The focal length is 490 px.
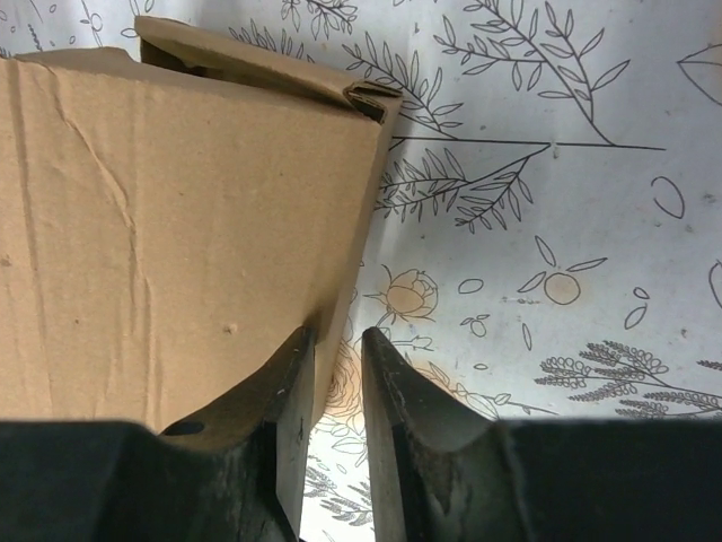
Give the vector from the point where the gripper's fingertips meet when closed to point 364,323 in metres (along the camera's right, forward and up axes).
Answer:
(0.009, 0.026, 0.001)

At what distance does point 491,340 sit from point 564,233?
0.040m

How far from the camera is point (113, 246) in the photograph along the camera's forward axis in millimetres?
118

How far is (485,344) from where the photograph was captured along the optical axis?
153 mm

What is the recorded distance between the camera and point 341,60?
145mm

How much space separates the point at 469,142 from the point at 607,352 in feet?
0.225

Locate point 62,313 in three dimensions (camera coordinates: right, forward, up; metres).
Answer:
(-0.080, 0.126, -0.011)

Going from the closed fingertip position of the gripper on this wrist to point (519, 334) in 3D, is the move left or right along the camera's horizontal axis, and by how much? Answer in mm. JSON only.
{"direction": "right", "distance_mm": 54}

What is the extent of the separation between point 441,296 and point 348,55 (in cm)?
7.8

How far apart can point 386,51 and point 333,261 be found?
2.39 inches

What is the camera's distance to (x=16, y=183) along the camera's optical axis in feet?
0.358

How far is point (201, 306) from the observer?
0.427ft

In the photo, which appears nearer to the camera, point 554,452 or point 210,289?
point 554,452

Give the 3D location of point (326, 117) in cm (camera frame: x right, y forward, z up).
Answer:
(-0.8, 11.4, 3.6)

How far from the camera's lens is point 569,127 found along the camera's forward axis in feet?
0.397

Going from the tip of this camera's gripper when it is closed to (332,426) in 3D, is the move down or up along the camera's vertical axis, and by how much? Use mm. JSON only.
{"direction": "down", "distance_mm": 45}

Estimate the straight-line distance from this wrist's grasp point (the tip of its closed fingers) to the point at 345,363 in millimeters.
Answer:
40

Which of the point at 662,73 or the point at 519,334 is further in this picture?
the point at 519,334

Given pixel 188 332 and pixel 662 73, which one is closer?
pixel 662 73

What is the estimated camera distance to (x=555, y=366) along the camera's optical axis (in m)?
0.144

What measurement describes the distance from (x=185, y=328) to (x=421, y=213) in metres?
0.076

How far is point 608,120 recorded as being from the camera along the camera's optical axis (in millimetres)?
116

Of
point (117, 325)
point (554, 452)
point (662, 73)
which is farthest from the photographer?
point (117, 325)

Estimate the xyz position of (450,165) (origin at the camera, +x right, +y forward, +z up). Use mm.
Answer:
(25, 139, 30)

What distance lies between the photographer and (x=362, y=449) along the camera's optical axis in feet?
0.651

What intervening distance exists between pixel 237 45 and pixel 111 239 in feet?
0.202

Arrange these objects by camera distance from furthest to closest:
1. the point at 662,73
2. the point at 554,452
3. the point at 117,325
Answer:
1. the point at 117,325
2. the point at 662,73
3. the point at 554,452
